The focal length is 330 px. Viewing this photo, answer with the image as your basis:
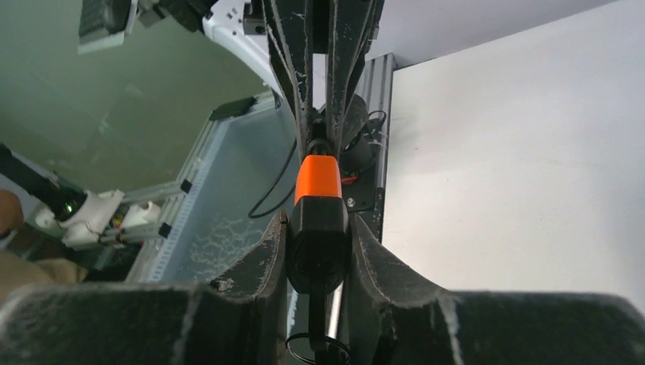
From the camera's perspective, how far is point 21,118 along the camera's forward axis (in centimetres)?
140.5

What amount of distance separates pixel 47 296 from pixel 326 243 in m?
0.08

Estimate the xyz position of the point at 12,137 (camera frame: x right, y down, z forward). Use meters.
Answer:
(-1.446, -0.210, 1.502)

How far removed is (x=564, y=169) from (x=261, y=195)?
0.50m

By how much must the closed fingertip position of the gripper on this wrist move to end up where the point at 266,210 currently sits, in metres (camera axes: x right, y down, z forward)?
(-0.110, 0.035, 0.475)

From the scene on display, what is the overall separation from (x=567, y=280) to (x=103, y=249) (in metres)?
1.00

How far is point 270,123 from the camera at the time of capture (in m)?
0.81

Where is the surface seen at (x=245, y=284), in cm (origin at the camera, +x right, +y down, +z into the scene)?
(-1.8, 2.3, 7.4)

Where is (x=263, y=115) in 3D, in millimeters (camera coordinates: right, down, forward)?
(-158, -172, 843)

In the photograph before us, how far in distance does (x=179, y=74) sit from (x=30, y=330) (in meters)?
1.38

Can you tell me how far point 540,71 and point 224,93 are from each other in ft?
3.56

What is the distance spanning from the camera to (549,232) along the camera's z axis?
0.37 meters

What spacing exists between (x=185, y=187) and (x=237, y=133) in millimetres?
189

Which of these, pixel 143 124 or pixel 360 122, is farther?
pixel 143 124

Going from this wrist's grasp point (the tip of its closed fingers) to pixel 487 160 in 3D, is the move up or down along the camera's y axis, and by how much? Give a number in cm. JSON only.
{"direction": "up", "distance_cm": 4.9}

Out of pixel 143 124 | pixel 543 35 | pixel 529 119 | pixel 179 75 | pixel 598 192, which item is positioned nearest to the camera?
pixel 598 192

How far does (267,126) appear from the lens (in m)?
0.80

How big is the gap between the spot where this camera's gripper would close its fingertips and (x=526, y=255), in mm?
328

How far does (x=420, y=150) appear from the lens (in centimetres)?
53.6

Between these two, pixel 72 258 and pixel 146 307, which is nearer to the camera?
pixel 146 307

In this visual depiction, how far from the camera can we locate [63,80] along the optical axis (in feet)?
4.11

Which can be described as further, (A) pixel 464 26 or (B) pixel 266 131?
(B) pixel 266 131

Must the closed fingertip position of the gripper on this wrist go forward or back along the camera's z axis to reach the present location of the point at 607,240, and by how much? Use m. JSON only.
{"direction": "forward", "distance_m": 0.193}

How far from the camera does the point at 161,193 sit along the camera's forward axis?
82.6 centimetres

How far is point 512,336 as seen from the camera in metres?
0.03

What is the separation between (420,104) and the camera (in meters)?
0.60

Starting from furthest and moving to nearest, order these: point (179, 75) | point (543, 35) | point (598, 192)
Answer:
point (179, 75) → point (543, 35) → point (598, 192)
